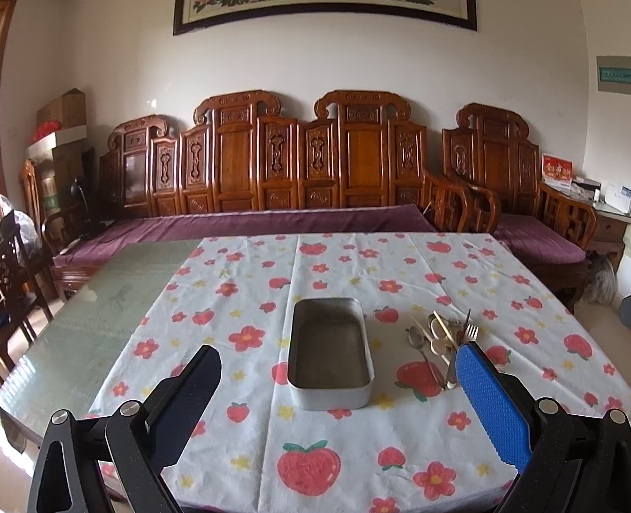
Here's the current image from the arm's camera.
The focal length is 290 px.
Work out how far the rectangular metal tin at (331, 354) is from the camera's viewpoint. I need it in millimeters. Tell me briefly. It's 476 mm away.
Work out how far the table at (104, 317) is from the camera's viewpoint. I need it in millimeters. Tell me briefly. It's 569 mm away.
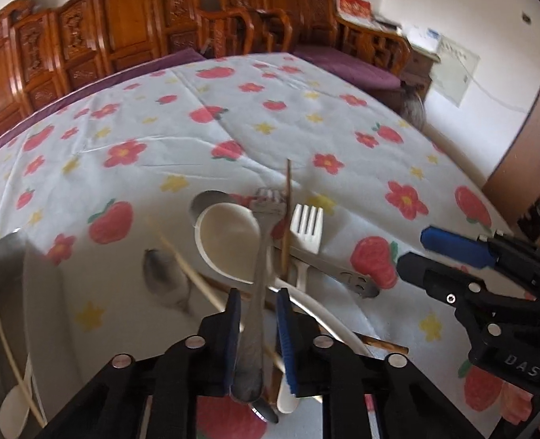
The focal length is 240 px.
Work out how far the counter at (299, 124) is from the camera's viewpoint. I need it in millimeters. Tell me briefly. It's 307 mm away.
Work out how far pixel (354, 133) is from the camera's viewpoint. I need it in millimeters. Tell me briefly. It's 312 mm away.
